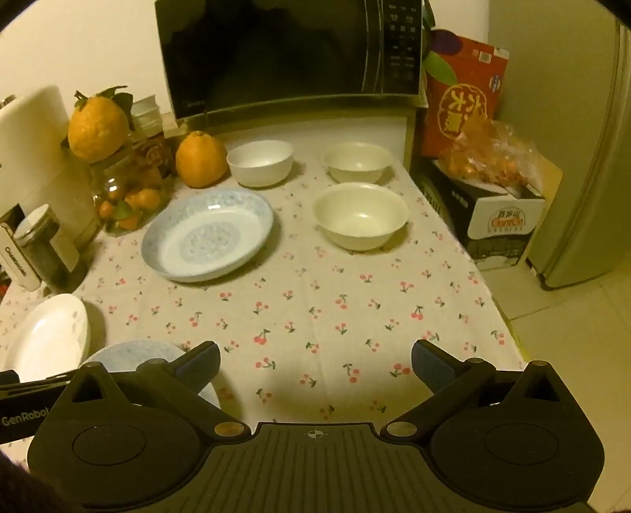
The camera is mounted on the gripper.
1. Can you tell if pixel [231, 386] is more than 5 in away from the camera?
Yes
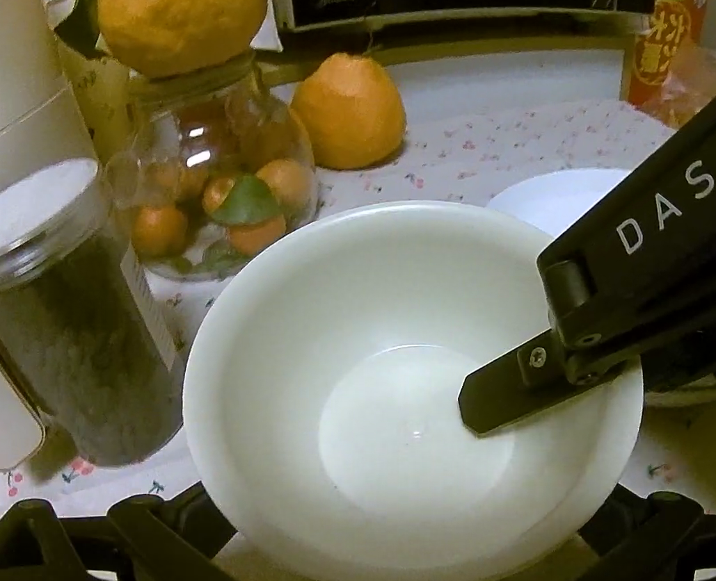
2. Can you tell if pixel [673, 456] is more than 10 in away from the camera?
No
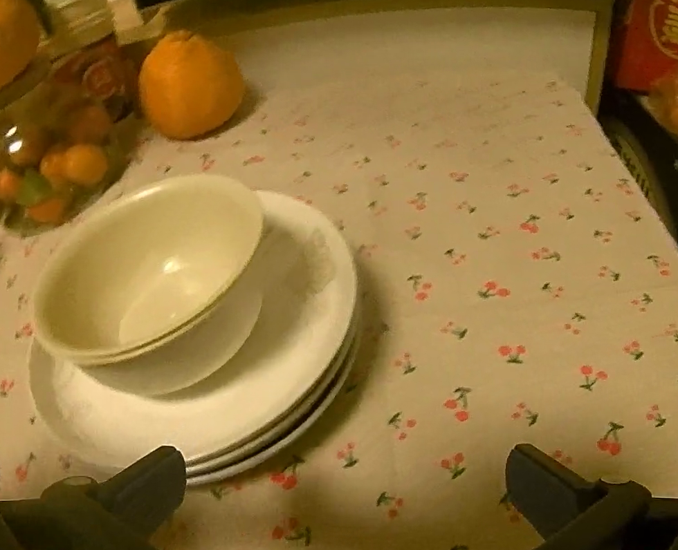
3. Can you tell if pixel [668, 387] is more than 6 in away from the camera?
Yes
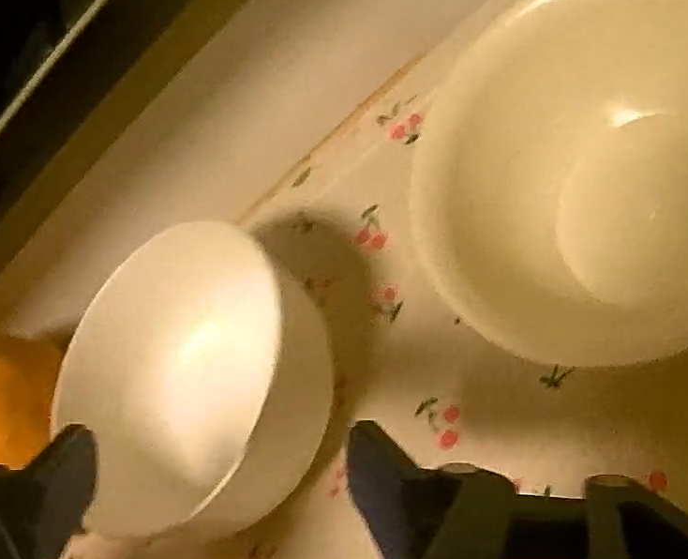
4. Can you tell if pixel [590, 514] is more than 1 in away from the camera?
Yes
